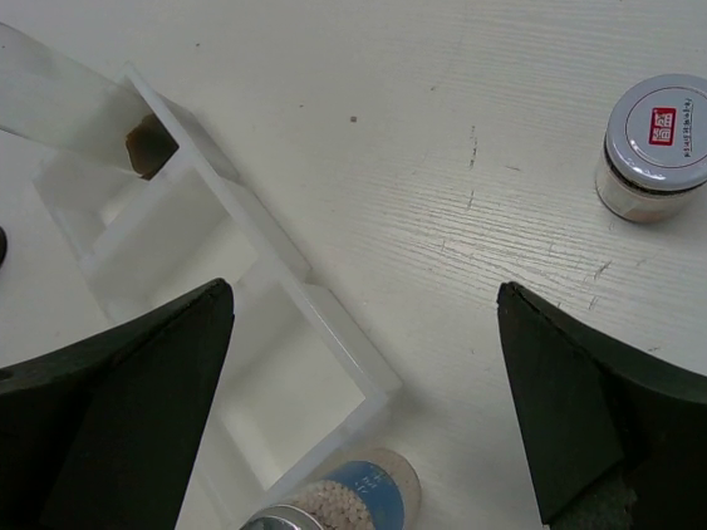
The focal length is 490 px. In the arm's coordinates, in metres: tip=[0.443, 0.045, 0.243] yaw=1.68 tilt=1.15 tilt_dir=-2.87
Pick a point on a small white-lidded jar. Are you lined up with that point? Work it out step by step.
Small white-lidded jar: at (674, 127)
Where the gripper would land, going straight down: (482, 328)
Offset right in the image ≈ 0.118 m
Offset up in the image ≈ 0.097 m
Image right, in the arm's axes = (cos(yaw), sin(yaw)) = (cos(1.68), sin(1.68)) = (-0.109, 0.994)
Image up, in the arm's axes = (-sin(yaw), cos(yaw)) = (-0.994, -0.109)
Move = offset right × image right + offset up × image up = 0.118 × (-0.109, 0.994) + 0.097 × (-0.994, -0.109) = (-0.109, 0.107) m
Goal = tip + move = (0.443, 0.045) + (-0.109, 0.107) = (0.334, 0.152) m
Distance to move = √((-0.109)² + 0.107²) = 0.153 m
Lined up (within 0.02 m)? 0.153 ≥ 0.02, so no
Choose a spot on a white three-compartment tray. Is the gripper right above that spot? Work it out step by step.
White three-compartment tray: at (305, 382)
Where the gripper would land, going straight down: (482, 328)
Offset right in the image ≈ -0.143 m
Offset up in the image ≈ -0.042 m
Image right, in the arm's axes = (cos(yaw), sin(yaw)) = (cos(1.68), sin(1.68)) = (-0.109, 0.994)
Image up, in the arm's axes = (-sin(yaw), cos(yaw)) = (-0.994, -0.109)
Move = offset right × image right + offset up × image up = -0.143 × (-0.109, 0.994) + (-0.042) × (-0.994, -0.109) = (0.057, -0.138) m
Goal = tip + move = (0.443, 0.045) + (0.057, -0.138) = (0.500, -0.093) m
Distance to move = √(0.057² + (-0.138)²) = 0.149 m
Lined up (within 0.02 m)? 0.149 ≥ 0.02, so no
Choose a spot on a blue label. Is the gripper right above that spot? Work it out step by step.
Blue label: at (364, 479)
Where the gripper would land, going straight down: (482, 328)
Offset right in the image ≈ -0.066 m
Offset up in the image ≈ -0.094 m
Image right, in the arm's axes = (cos(yaw), sin(yaw)) = (cos(1.68), sin(1.68)) = (-0.109, 0.994)
Image up, in the arm's axes = (-sin(yaw), cos(yaw)) = (-0.994, -0.109)
Move = offset right × image right + offset up × image up = -0.066 × (-0.109, 0.994) + (-0.094) × (-0.994, -0.109) = (0.101, -0.055) m
Goal = tip + move = (0.443, 0.045) + (0.101, -0.055) = (0.544, -0.010) m
Distance to move = √(0.101² + (-0.055)²) = 0.115 m
Lined up (within 0.02 m)? 0.115 ≥ 0.02, so no
